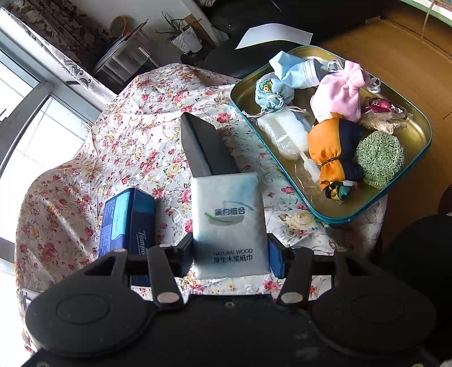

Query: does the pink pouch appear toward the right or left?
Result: right
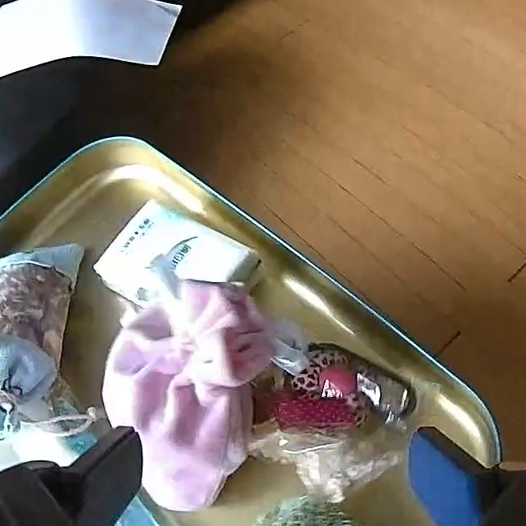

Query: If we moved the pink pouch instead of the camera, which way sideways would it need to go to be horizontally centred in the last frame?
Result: right
